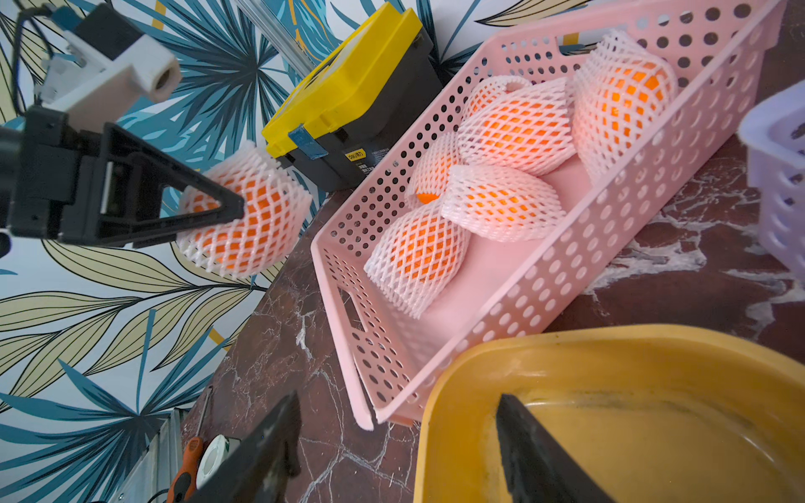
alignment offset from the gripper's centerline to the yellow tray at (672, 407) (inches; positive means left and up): [-5.8, -2.0]
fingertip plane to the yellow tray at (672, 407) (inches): 1.5
